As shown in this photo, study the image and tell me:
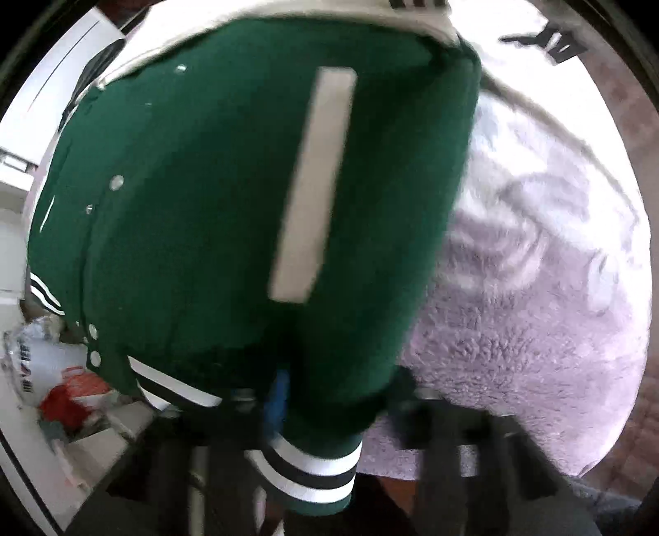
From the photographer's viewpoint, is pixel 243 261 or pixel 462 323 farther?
pixel 462 323

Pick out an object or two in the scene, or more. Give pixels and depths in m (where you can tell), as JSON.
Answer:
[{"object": "bed", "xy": [536, 309]}, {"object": "green jacket", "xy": [231, 215], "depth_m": 0.115}]

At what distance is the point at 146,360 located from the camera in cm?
13.3

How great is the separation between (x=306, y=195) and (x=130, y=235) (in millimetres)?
116

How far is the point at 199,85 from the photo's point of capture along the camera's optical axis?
104mm

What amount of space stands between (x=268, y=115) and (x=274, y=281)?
3.30 inches

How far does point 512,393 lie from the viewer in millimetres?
151

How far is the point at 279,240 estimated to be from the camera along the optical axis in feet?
0.375

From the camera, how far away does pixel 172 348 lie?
0.129 m

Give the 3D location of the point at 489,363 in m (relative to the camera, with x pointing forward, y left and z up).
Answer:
(0.155, -0.112, -0.062)

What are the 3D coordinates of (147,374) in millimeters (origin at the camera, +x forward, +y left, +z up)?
(131, 129, -66)

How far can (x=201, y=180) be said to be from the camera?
113mm

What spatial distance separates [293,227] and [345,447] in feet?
0.346

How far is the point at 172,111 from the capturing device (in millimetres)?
107

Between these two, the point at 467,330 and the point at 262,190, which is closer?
the point at 262,190

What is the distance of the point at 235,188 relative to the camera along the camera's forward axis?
0.373ft
